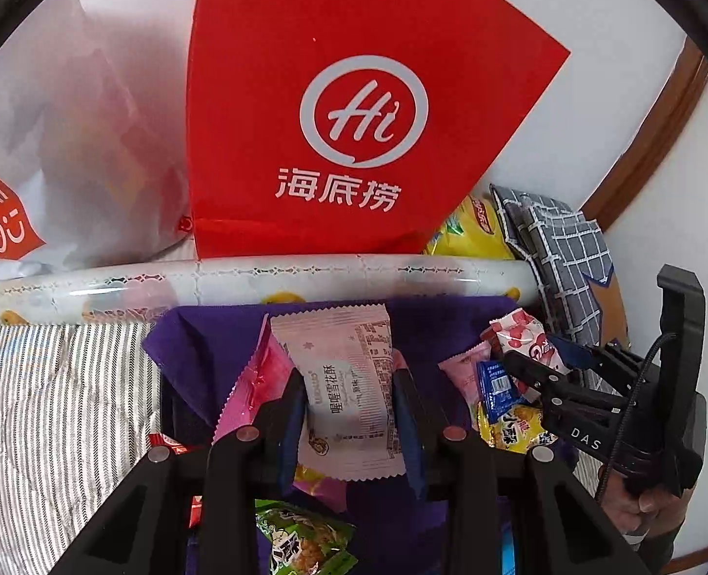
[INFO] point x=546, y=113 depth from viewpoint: 30 cm
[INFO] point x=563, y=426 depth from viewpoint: 13 cm
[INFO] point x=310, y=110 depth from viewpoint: 16 cm
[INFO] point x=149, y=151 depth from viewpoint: 18 cm
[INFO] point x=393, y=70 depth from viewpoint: 14 cm
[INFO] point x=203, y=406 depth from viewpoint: 17 cm
